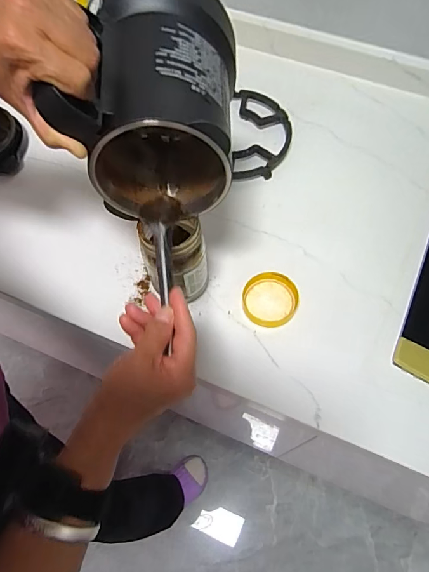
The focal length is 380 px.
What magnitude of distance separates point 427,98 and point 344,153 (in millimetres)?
176

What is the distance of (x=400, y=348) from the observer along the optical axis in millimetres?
476

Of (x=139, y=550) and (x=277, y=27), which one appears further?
(x=139, y=550)

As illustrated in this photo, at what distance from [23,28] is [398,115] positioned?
1.903 ft

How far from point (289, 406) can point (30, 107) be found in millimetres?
384

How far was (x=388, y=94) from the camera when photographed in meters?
0.700

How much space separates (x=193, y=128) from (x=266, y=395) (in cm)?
29.9

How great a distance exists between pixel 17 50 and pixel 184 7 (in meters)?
0.150

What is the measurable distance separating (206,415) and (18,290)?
0.745 metres

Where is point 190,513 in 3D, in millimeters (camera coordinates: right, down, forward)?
(-76, 739, 1082)

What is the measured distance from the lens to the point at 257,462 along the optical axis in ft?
3.596

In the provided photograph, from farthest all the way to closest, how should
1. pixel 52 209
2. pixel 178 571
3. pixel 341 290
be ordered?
pixel 178 571
pixel 52 209
pixel 341 290

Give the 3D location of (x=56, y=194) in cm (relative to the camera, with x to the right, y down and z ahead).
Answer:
(-24.1, -12.3, 61.8)

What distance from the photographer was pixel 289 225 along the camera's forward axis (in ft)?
1.903

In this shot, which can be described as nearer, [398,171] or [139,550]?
[398,171]

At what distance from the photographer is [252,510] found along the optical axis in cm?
105.2

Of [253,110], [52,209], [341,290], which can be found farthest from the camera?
[253,110]

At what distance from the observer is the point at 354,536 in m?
1.008

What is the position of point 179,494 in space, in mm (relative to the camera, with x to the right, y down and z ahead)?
(-103, 637, 1026)

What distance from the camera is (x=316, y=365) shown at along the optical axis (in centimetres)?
47.0

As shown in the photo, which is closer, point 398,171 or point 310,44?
point 398,171

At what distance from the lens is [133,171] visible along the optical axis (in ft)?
1.402

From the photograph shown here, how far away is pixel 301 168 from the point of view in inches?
24.90
